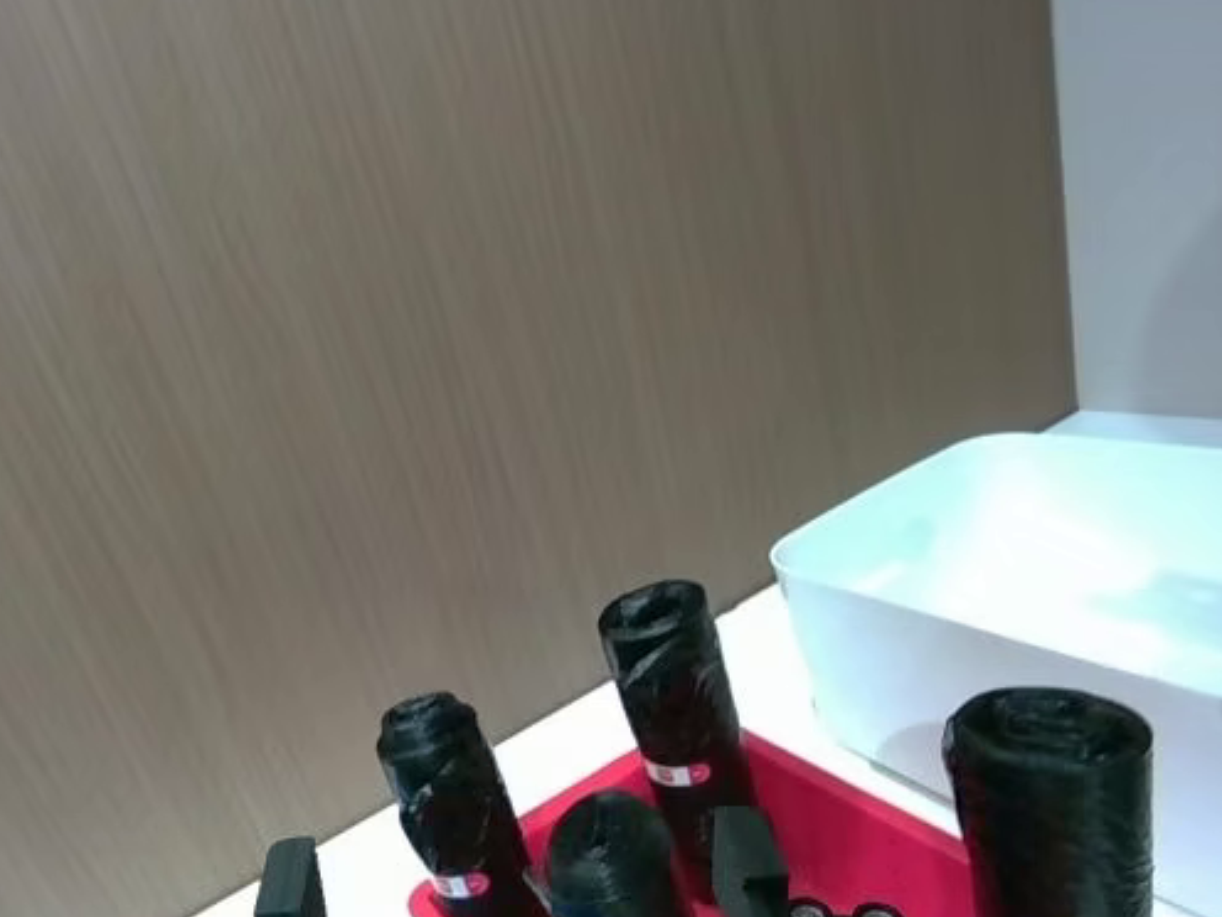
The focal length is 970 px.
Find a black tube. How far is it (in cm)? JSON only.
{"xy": [459, 822], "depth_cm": 36.5}
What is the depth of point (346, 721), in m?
0.593
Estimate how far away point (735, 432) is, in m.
0.691
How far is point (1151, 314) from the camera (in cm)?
78.4
